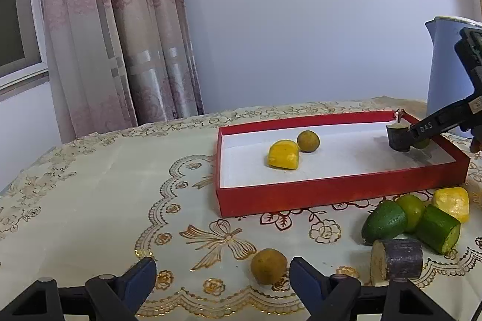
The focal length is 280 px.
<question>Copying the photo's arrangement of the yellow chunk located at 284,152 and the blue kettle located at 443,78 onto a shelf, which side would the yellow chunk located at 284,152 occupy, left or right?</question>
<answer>left</answer>
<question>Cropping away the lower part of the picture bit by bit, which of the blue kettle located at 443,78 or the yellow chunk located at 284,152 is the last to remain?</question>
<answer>the blue kettle</answer>
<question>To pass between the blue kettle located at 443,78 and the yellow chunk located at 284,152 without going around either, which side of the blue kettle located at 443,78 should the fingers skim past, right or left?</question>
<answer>left</answer>
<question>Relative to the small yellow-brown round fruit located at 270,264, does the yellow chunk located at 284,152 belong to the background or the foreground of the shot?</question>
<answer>the background</answer>
